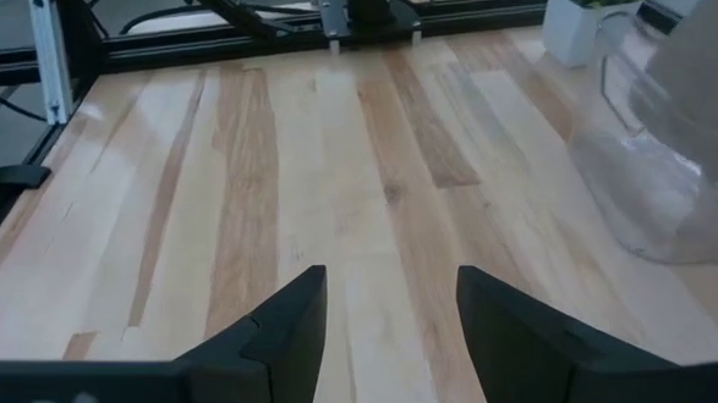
Query: Quick one: depth of the spot at <548, 180>? [centimeters]
Result: approximately 33.2 cm
Query: The spot at <617, 186> or the spot at <613, 310>, which one's closer?
Result: the spot at <613, 310>
Query: Estimate the distance from the camera to the spot at <455, 110>. [centimeters]
Result: approximately 41.1 cm
Query: Of the spot at <91, 315> and the spot at <259, 71>, which one is farther from the camera?
Result: the spot at <259, 71>
Query: How far is the spot at <655, 216> from where the picture was taken? [centimeters]
Result: approximately 28.8 cm
Query: Between the spot at <91, 315> and the spot at <548, 180>, how far is it? [centimeters]
Result: approximately 35.7 cm
Query: If you measured straight from the spot at <455, 110> to the spot at <613, 310> with a ruler, what would you get? [centimeters]
Result: approximately 23.9 cm
